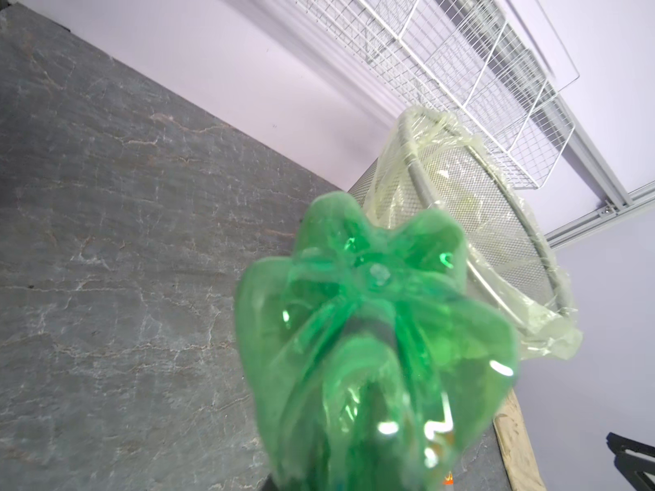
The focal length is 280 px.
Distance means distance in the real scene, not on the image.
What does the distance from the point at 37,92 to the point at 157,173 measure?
0.154 m

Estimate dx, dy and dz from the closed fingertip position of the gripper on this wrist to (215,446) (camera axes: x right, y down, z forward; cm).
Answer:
(-12.0, 14.8, 20.3)

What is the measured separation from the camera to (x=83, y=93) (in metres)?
0.390

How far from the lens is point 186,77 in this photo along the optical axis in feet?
1.559

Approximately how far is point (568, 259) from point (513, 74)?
55.4 centimetres

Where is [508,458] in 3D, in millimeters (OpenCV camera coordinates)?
(366, 402, 551)

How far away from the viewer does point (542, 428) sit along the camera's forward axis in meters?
0.674

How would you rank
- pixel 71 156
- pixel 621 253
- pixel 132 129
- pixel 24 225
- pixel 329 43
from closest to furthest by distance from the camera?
1. pixel 24 225
2. pixel 71 156
3. pixel 132 129
4. pixel 329 43
5. pixel 621 253

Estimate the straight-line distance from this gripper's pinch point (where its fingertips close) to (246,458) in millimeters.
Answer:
285

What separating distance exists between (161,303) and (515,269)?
44.4 centimetres

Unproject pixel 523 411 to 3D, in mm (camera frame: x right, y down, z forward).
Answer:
(518, 409, 718)

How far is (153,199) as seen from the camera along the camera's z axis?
1.244ft

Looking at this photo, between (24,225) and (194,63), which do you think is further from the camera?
(194,63)

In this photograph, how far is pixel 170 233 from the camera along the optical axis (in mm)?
372

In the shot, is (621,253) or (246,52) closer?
(246,52)

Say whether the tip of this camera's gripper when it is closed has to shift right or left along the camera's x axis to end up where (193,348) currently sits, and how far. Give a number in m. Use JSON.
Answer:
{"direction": "left", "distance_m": 0.157}

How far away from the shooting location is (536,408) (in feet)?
2.282

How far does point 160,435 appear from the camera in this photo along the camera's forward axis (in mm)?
276

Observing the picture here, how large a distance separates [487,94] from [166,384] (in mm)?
632

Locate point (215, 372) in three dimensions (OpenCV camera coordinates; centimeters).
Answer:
(-13.0, 13.8, 32.9)

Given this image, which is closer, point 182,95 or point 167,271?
point 167,271

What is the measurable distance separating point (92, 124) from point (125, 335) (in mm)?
273

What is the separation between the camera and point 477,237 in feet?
1.321

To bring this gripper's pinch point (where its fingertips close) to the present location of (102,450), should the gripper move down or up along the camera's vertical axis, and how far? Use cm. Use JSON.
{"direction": "down", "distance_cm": 11.8}

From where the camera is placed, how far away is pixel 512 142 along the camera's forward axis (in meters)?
0.492

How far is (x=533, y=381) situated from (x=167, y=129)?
987 mm

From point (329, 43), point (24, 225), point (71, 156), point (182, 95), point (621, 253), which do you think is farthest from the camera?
point (621, 253)
